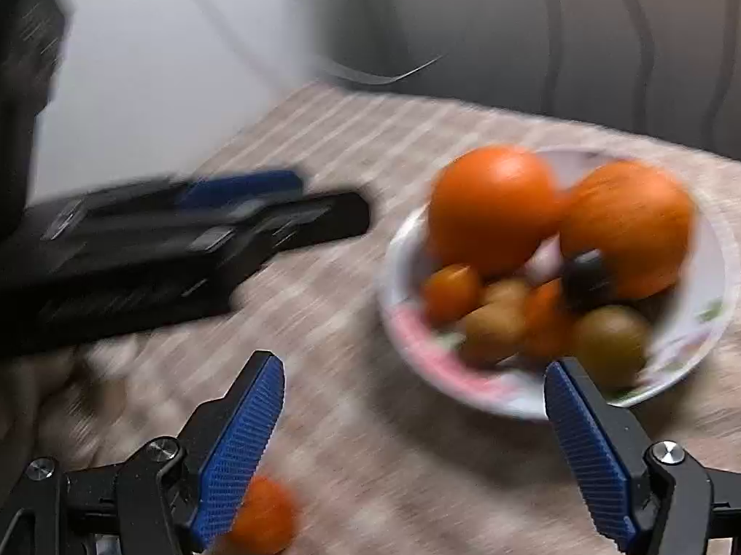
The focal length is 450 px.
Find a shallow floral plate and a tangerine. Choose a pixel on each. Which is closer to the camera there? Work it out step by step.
Shallow floral plate: at (693, 312), depth ≈ 17.2 cm
Tangerine: at (494, 204), depth ≈ 20.3 cm
Depths: 17.2 < 20.3
Closer to the camera: shallow floral plate
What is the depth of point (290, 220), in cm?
13.2
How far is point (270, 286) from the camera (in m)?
0.30
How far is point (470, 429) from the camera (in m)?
0.19
